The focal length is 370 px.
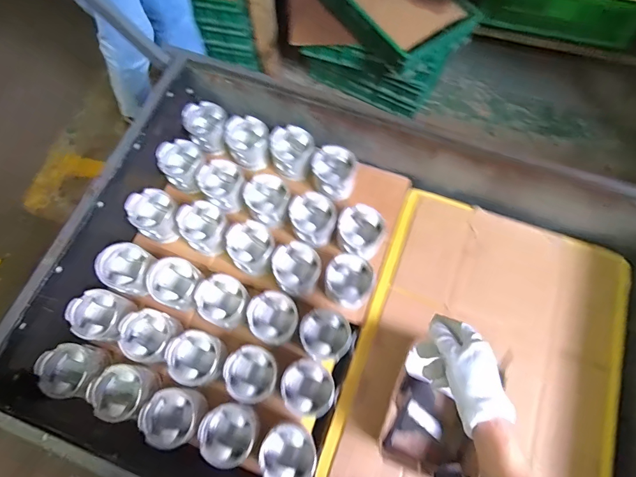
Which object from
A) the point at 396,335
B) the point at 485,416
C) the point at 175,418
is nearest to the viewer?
the point at 485,416

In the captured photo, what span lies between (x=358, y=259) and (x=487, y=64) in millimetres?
1203

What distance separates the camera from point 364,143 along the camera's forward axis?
0.846 m

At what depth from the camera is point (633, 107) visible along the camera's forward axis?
139.8cm

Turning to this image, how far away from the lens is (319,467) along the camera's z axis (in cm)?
65.7

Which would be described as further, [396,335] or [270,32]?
[270,32]

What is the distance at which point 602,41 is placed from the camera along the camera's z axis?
134.5cm

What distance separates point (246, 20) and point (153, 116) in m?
0.729

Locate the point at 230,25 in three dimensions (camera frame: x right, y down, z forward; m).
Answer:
(-0.300, -0.733, 1.272)

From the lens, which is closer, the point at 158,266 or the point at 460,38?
the point at 158,266

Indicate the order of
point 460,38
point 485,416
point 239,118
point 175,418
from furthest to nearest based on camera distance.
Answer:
1. point 460,38
2. point 239,118
3. point 175,418
4. point 485,416

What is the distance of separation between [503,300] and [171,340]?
664 mm

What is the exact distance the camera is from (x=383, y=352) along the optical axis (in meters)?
0.728

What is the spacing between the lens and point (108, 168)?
0.671m

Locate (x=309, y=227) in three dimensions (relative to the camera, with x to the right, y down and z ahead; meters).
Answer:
(-0.018, -0.021, 0.740)

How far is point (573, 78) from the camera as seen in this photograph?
1435 mm

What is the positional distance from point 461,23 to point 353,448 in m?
1.231

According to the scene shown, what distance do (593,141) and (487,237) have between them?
1.081 meters

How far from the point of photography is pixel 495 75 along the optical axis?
1.487 metres

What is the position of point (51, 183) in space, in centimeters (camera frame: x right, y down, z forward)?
(-102.6, -21.0, 142.8)

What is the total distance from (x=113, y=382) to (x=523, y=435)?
75.1cm

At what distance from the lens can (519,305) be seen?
30.39 inches
